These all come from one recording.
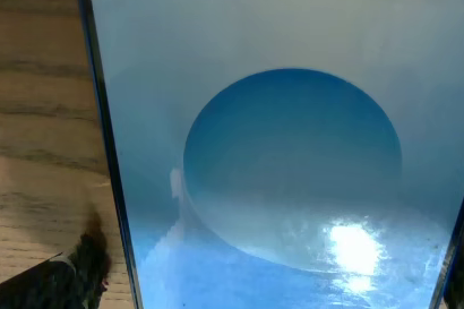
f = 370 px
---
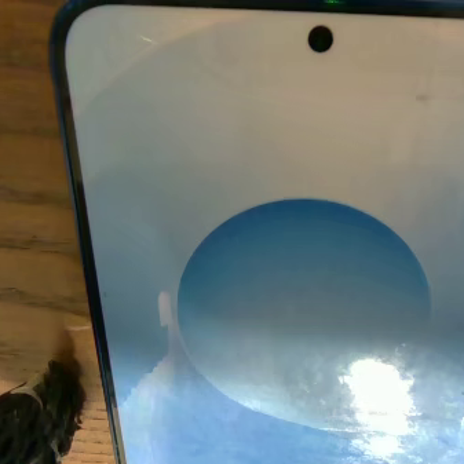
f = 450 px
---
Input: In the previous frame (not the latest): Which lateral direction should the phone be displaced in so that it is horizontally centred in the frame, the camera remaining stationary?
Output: left
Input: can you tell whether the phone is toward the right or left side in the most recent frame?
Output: right
